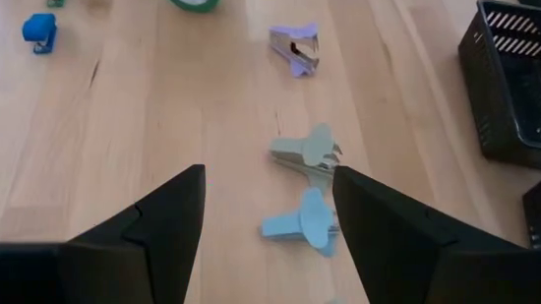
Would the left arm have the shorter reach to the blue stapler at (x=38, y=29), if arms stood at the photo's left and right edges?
Yes

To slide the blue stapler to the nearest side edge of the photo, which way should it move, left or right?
Left

